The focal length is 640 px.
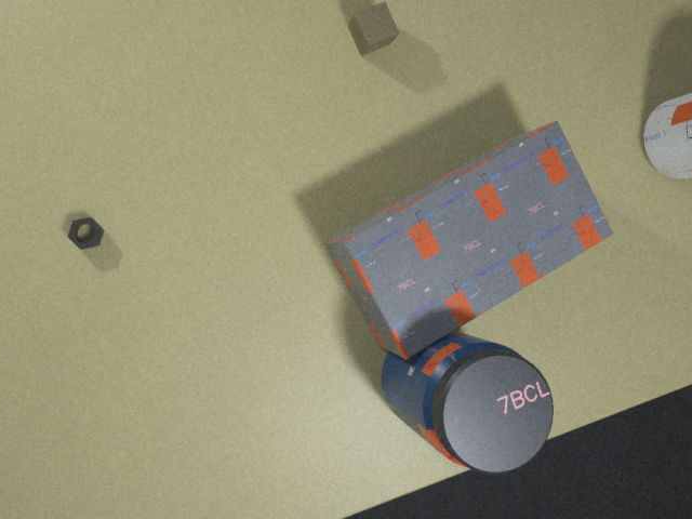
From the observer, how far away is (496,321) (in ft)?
1.58

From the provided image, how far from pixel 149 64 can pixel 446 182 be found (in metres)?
0.21

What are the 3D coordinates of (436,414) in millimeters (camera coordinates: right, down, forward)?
(50, 87, 358)

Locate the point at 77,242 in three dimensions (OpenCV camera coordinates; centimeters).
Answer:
(-17.5, -1.1, 40.8)

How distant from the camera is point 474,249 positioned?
16.06 inches

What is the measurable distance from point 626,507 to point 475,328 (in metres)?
1.02

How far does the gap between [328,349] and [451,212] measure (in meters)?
0.13

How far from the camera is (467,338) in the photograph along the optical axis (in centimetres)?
39.4

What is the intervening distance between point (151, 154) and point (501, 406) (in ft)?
0.91

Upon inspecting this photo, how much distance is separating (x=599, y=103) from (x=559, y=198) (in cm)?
12.7

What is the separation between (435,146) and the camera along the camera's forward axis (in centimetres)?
47.2

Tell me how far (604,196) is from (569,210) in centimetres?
9.8

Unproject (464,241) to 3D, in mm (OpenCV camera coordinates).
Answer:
(75, -11, 407)

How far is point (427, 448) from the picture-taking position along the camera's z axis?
18.57 inches

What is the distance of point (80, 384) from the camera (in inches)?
16.48

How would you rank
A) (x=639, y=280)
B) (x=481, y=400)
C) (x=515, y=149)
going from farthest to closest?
1. (x=639, y=280)
2. (x=515, y=149)
3. (x=481, y=400)

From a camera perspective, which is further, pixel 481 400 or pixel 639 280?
pixel 639 280

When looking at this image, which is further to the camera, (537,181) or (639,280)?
(639,280)

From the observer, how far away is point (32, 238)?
412 mm

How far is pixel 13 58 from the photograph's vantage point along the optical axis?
1.340 feet

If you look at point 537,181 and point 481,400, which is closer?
point 481,400

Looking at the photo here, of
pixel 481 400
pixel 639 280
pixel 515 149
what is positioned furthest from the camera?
pixel 639 280

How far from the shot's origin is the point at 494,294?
1.349 ft
